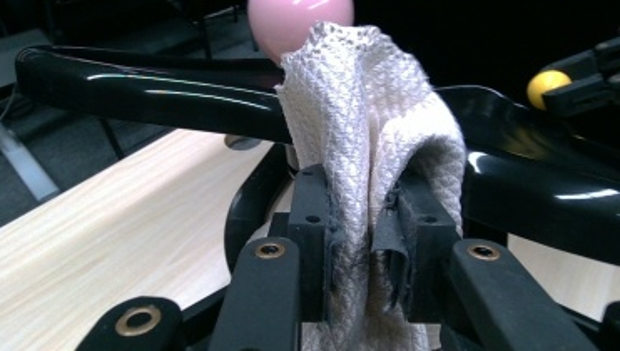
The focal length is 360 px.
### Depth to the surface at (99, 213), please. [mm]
388

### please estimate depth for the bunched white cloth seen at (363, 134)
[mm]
97

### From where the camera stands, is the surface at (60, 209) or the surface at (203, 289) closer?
surface at (203, 289)

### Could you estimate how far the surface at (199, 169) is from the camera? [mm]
435

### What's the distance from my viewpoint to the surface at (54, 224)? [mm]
379

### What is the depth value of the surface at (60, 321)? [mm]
304

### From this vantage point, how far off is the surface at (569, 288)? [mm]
310

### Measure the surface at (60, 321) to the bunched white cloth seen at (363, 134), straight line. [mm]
330

